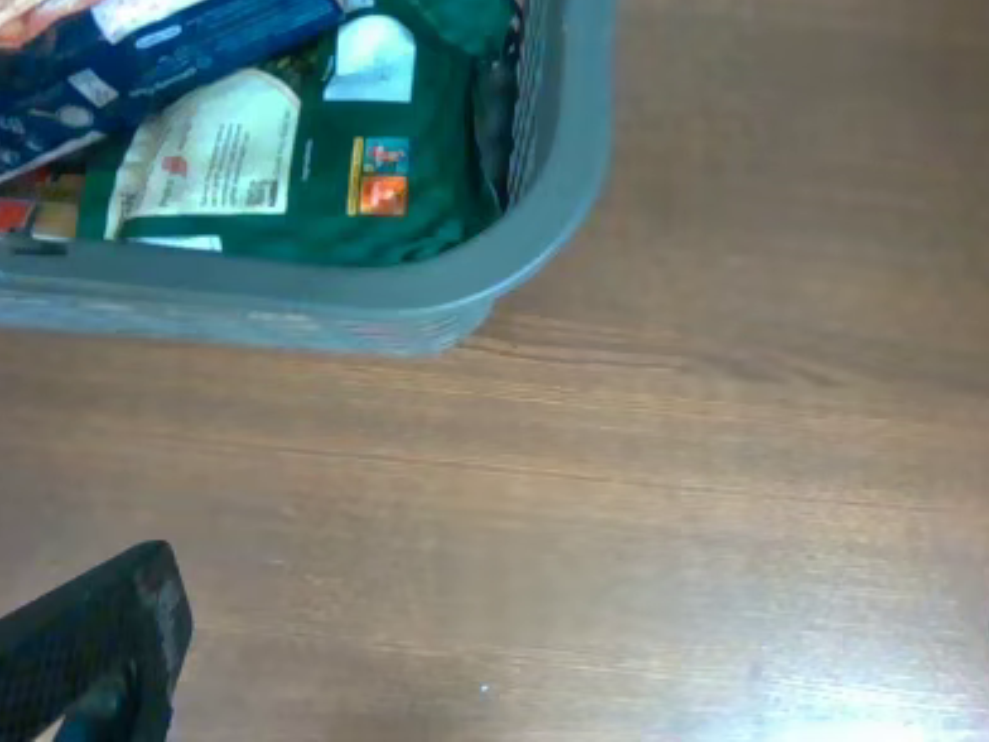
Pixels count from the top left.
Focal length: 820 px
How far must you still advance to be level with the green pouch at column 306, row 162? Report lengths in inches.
13.0 inches
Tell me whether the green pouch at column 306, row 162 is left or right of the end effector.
left
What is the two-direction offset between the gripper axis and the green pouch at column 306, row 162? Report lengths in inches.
left 5.8 inches, down 1.7 inches
